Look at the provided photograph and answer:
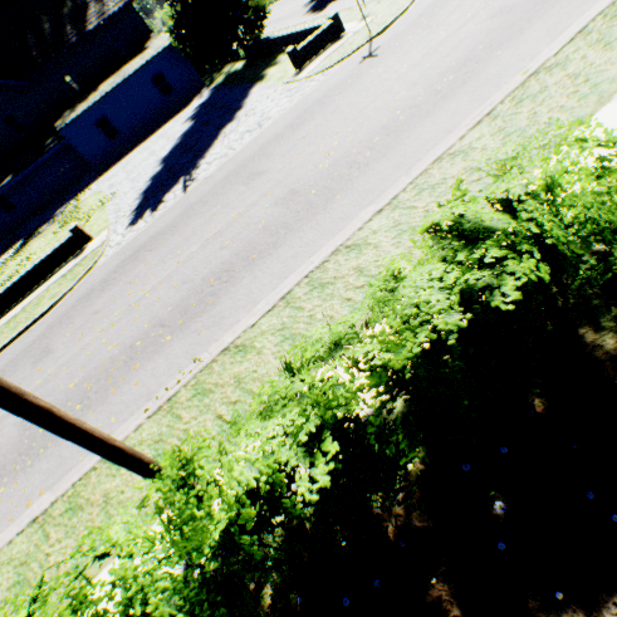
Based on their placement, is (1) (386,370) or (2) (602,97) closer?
(1) (386,370)

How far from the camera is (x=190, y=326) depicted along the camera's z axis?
8.59 meters

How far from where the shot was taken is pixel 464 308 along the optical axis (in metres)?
3.30

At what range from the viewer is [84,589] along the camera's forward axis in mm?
4158

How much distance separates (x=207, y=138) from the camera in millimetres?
18223

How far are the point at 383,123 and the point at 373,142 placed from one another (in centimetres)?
80

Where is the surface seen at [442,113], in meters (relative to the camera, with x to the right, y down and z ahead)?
(3.02, -4.38, 8.71)

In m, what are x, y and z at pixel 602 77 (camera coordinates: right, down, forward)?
(4.99, -3.93, 6.54)

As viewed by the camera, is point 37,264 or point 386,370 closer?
point 386,370

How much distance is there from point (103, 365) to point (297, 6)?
34364mm

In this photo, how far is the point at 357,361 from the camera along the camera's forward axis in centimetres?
364

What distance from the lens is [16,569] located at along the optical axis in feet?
21.4

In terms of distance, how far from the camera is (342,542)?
3.90 metres

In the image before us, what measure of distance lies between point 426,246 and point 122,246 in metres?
13.0

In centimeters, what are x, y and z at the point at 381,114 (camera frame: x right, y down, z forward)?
(193, -513, 1027)

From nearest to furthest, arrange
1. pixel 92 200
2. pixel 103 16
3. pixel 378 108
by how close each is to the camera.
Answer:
pixel 378 108 → pixel 92 200 → pixel 103 16

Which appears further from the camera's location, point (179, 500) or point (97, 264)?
point (97, 264)

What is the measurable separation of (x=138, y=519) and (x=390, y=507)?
2.41 meters

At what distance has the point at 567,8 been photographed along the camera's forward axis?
8.80 m

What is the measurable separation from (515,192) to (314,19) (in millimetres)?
25764

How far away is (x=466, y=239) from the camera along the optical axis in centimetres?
364

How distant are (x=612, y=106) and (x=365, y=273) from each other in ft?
15.1

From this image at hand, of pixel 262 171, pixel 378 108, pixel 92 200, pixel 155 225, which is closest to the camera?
pixel 378 108
